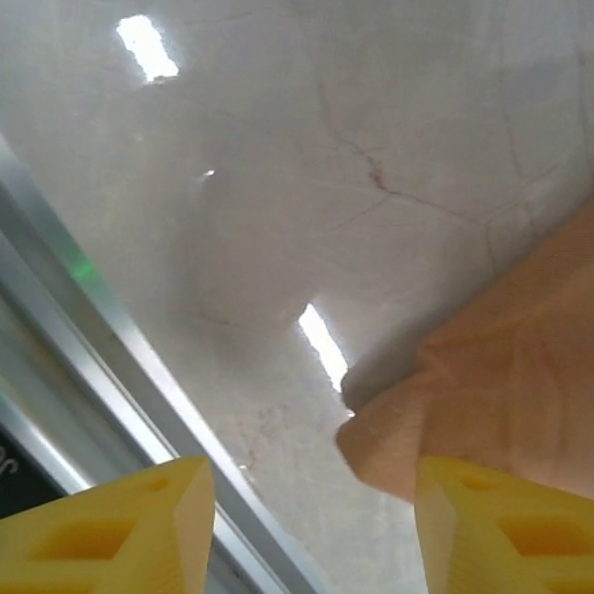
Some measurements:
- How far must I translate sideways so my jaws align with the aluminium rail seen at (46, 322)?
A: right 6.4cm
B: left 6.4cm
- B
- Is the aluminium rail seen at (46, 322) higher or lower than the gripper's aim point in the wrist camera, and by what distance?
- Up 0.8cm
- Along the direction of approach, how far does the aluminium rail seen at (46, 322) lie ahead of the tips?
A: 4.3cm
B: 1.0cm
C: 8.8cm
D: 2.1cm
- A
